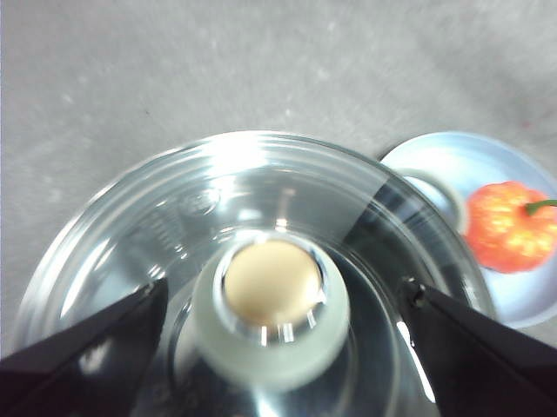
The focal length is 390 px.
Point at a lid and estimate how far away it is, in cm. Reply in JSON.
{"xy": [283, 238], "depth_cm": 16.5}
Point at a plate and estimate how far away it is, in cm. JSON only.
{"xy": [471, 161], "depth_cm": 42.5}
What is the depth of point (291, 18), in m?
0.526
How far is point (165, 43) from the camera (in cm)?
49.3
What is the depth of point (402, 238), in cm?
25.2
